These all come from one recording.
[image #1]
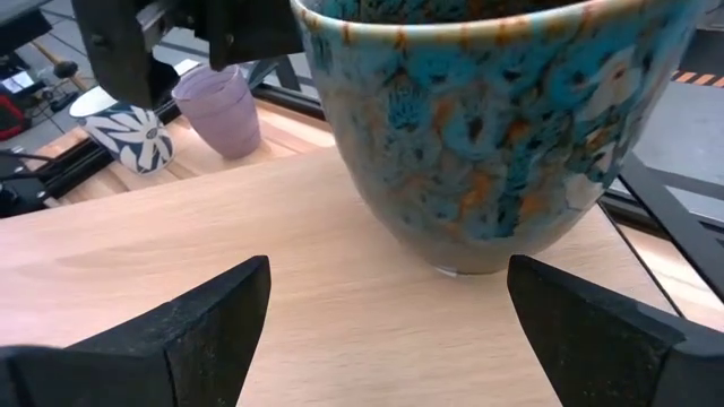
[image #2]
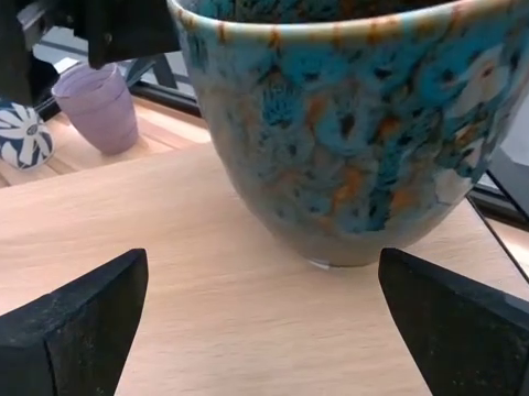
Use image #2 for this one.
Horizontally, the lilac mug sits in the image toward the left.
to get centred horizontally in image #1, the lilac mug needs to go right.
